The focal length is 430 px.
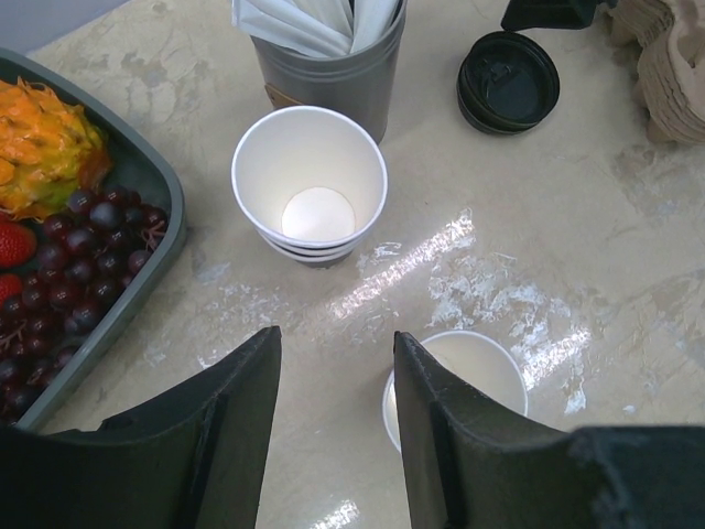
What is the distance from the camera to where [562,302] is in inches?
15.25

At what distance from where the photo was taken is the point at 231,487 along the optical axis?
0.089m

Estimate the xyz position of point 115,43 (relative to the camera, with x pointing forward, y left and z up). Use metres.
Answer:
(0.418, 0.241, 0.221)

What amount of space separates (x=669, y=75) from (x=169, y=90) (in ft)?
1.461

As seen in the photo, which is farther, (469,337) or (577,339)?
(577,339)

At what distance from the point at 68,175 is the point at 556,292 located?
41.1 centimetres

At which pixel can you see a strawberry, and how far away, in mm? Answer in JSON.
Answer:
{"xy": [11, 243], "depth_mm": 337}

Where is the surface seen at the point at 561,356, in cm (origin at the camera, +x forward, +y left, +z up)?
(37.9, -17.9, -7.9)

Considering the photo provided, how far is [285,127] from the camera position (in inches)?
10.43

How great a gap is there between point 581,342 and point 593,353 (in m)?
0.014

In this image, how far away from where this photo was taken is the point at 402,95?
41.9cm

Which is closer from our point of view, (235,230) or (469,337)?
(469,337)

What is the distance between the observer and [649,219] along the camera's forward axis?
15.90 inches

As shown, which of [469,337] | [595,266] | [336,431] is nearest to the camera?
[469,337]

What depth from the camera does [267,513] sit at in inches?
13.63

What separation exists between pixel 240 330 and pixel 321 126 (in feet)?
0.639

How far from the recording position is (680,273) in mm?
396

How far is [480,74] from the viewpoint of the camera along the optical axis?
397 mm
